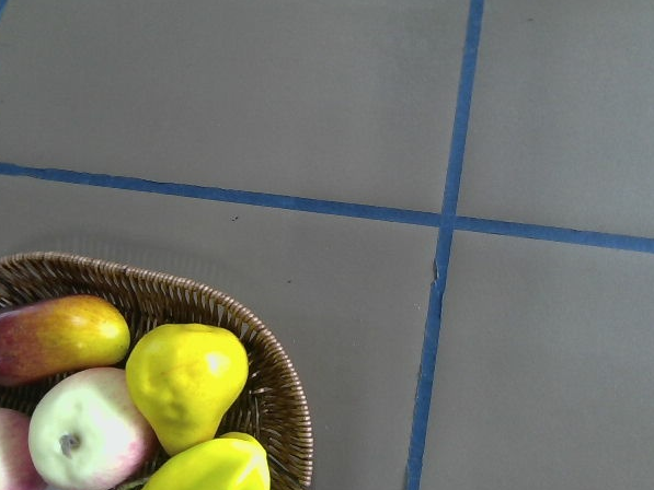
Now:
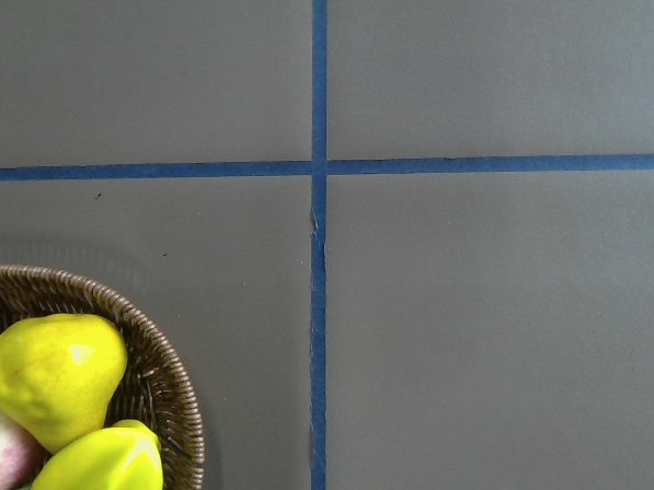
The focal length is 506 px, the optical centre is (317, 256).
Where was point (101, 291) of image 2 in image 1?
[238, 308]
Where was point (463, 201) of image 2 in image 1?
[584, 273]
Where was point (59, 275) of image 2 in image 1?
[202, 288]
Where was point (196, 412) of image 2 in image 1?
[310, 436]
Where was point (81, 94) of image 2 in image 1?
[233, 124]
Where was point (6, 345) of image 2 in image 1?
[153, 346]
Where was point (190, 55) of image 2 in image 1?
[339, 102]
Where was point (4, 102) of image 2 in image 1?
[162, 122]
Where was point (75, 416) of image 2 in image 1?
[201, 422]
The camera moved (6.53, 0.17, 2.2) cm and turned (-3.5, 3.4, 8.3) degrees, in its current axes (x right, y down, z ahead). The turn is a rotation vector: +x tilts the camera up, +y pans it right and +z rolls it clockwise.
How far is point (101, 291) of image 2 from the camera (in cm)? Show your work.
Match in image 1: (238, 308)
Lens distortion: small
Without the rotation = (238, 308) rotated by (3.5, -3.4, -8.3) degrees = (214, 290)
Parallax in x = 214 - 101 = 113 px
Pixels from centre = 214 - 317 = -103 px
Depth = (focal length * move right - pixels from centre * move ahead) / parallax = (506 * 6.53 - (-103) * 2.2) / 113 = (3304.18 - (-226.6)) / 113 = 3530.78 / 113 = 31.2 cm
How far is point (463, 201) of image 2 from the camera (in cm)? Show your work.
Match in image 1: (584, 273)
Lens distortion: small
Without the rotation = (584, 273) rotated by (3.5, -3.4, -8.3) degrees = (545, 207)
Parallax in x = 545 - 463 = 82 px
Pixels from centre = 545 - 317 = 228 px
Depth = (focal length * move right - pixels from centre * move ahead) / parallax = (506 * 6.53 - 228 * 2.2) / 82 = (3304.18 - 501.6) / 82 = 2802.58 / 82 = 34.2 cm
